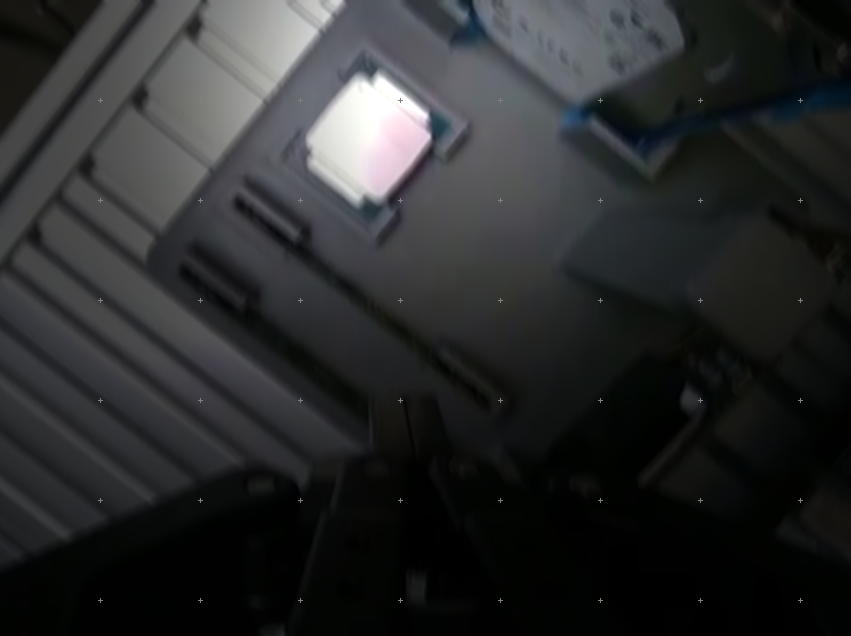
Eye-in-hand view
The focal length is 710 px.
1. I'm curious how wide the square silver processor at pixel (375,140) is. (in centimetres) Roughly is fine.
About 4 cm, judging by the image.
